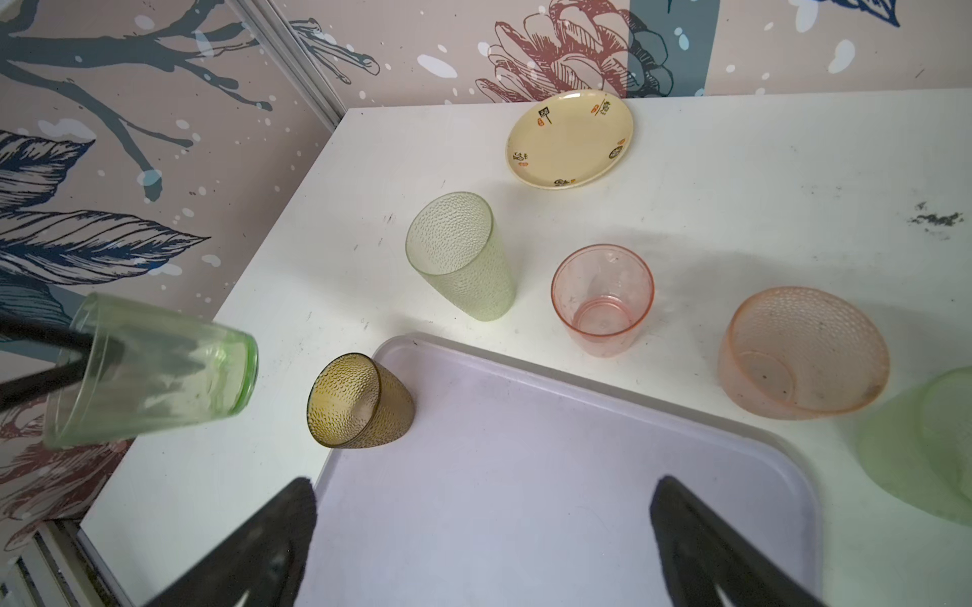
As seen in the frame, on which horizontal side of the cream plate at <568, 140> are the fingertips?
left

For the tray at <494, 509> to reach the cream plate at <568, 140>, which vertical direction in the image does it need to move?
up

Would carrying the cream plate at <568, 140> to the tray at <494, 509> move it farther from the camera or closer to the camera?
closer

